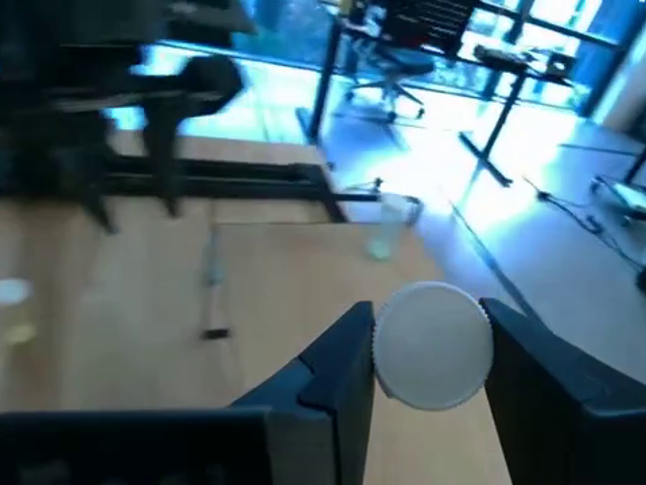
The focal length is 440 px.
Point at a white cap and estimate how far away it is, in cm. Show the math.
Pixel: (432, 345)
Edge pixels: (433, 282), (433, 410)
Size in the image = 410 − 282 = 128 px
True size ≈ 2.6 cm
Depth = focal length × true size ÷ size in the image = 440 × 2.6 ÷ 128 = 8.9 cm
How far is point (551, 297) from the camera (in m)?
2.234
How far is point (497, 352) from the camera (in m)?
0.088
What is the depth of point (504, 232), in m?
2.602
